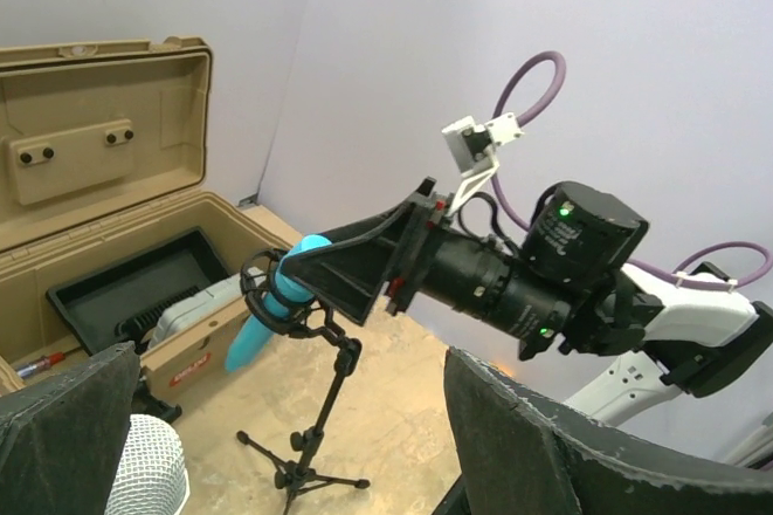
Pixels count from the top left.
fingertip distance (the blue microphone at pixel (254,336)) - 35.0 cm.
